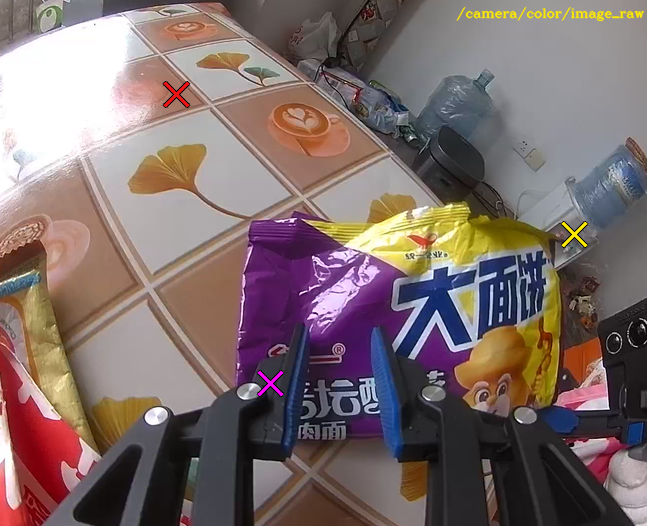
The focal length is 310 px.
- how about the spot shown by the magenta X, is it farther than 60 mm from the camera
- yes
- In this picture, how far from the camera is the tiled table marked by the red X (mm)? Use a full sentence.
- The tiled table marked by the red X sits 177 mm from the camera.
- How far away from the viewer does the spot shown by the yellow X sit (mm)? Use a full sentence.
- The camera is separated from the spot shown by the yellow X by 1015 mm.
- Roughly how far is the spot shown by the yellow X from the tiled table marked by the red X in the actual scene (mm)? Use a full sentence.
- The actual distance between the spot shown by the yellow X and the tiled table marked by the red X is close to 1477 mm.
